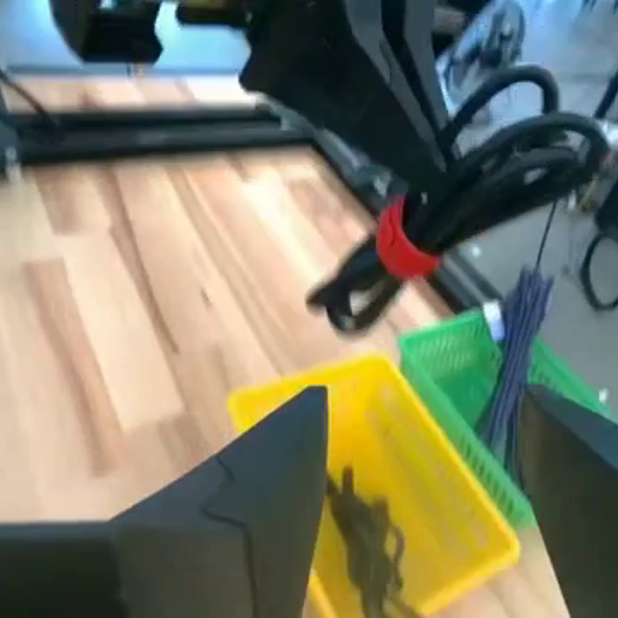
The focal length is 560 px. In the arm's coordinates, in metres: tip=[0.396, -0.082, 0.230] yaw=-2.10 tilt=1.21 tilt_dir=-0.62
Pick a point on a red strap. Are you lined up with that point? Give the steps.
Red strap: pixel (407, 263)
Where the gripper would land if lowered straight down: below the image
Error right in the image ≈ 0.012 m
Error up in the image ≈ 0.101 m
Image right, in the arm's axes = (cos(yaw), sin(yaw)) = (cos(-2.10), sin(-2.10)) = (-0.505, -0.863)
Image up, in the arm's axes = (-sin(yaw), cos(yaw)) = (0.863, -0.505)
Move = error right * image right + error up * image up = 0.012 * (-0.505, -0.863) + 0.101 * (0.863, -0.505) = (0.081, -0.061) m
Goal = tip + move = (0.396, -0.082) + (0.081, -0.061) = (0.477, -0.143) m
Distance to move = sqrt(0.081^2 + (-0.061)^2) = 0.101 m
Lined up (within 0.02 m)? 0.101 >= 0.02, so no
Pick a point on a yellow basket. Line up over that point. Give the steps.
Yellow basket: pixel (388, 440)
Where the gripper would land if lowered straight down: below the image
Error right in the image ≈ 0.053 m
Error up in the image ≈ 0.155 m
Image right, in the arm's axes = (cos(yaw), sin(yaw)) = (cos(-2.10), sin(-2.10)) = (-0.505, -0.863)
Image up, in the arm's axes = (-sin(yaw), cos(yaw)) = (0.863, -0.505)
Move = error right * image right + error up * image up = 0.053 * (-0.505, -0.863) + 0.155 * (0.863, -0.505) = (0.107, -0.124) m
Goal = tip + move = (0.396, -0.082) + (0.107, -0.124) = (0.503, -0.206) m
Distance to move = sqrt(0.107^2 + (-0.124)^2) = 0.164 m
Lined up already (within 0.02 m)? 0.164 >= 0.02, so no
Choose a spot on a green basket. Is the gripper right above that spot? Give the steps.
Green basket: pixel (450, 351)
Where the gripper would land if lowered straight down: below the image
Error right in the image ≈ 0.100 m
Error up in the image ≈ 0.235 m
Image right, in the arm's axes = (cos(yaw), sin(yaw)) = (cos(-2.10), sin(-2.10)) = (-0.505, -0.863)
Image up, in the arm's axes = (-sin(yaw), cos(yaw)) = (0.863, -0.505)
Move = error right * image right + error up * image up = 0.100 * (-0.505, -0.863) + 0.235 * (0.863, -0.505) = (0.152, -0.205) m
Goal = tip + move = (0.396, -0.082) + (0.152, -0.205) = (0.548, -0.287) m
Distance to move = sqrt(0.152^2 + (-0.205)^2) = 0.255 m
Lined up (within 0.02 m)? 0.255 >= 0.02, so no
